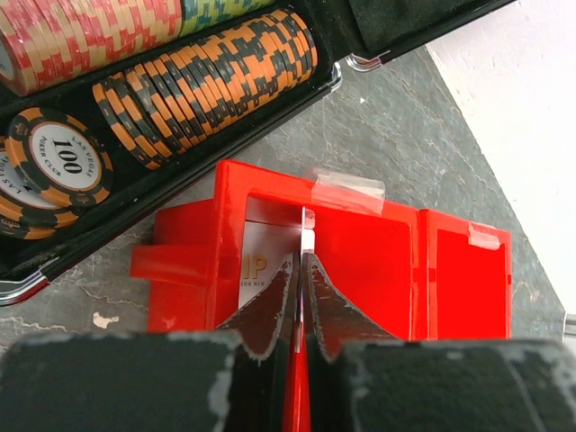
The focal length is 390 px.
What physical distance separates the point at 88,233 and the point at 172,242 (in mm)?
33

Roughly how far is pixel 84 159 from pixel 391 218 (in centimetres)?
13.4

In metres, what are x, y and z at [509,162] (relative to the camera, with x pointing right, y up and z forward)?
(0.258, 0.062, 0.439)

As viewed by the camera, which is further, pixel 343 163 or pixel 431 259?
pixel 343 163

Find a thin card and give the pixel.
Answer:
(308, 229)

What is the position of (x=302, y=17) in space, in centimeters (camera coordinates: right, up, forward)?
(0.8, 10.9, 21.3)

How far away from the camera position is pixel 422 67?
36.5 cm

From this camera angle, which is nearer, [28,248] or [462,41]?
[28,248]

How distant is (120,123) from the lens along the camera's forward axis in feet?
0.470

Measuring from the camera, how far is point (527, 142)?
0.407m

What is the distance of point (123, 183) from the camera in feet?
0.530

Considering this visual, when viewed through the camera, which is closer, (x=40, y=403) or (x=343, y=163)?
(x=40, y=403)

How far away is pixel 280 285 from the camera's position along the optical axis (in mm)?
111

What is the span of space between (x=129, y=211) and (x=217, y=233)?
0.046 metres

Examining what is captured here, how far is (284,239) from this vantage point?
21.4cm

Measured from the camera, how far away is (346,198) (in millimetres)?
160

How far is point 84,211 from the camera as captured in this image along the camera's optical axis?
0.145 metres
